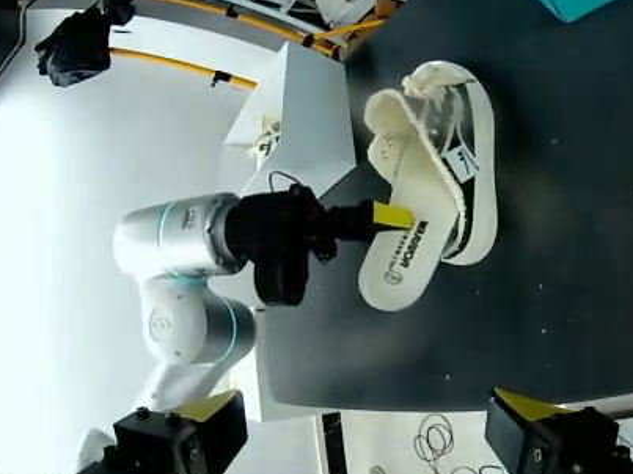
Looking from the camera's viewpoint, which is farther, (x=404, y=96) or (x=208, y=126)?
(x=208, y=126)

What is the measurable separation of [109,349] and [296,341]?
1.12 meters

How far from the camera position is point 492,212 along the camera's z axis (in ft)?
0.93

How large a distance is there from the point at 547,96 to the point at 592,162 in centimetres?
9.3

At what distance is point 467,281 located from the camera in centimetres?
32.0

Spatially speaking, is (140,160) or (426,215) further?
(140,160)

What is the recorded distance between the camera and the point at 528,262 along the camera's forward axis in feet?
0.86

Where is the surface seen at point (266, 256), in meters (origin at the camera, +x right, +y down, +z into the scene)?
(-0.048, 0.018, 0.316)

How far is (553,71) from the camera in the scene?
255 mm

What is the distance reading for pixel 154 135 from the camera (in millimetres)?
1657

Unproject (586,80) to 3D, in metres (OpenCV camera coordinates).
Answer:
(0.255, -0.171, 0.221)

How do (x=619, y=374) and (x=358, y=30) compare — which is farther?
(x=358, y=30)

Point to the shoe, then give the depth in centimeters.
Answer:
(457, 159), 28.8 centimeters

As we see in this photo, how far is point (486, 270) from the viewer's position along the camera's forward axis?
0.30 meters

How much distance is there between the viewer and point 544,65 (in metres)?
0.27

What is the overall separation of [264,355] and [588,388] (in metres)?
1.12

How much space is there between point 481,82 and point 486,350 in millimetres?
317

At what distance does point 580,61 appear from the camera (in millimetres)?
226
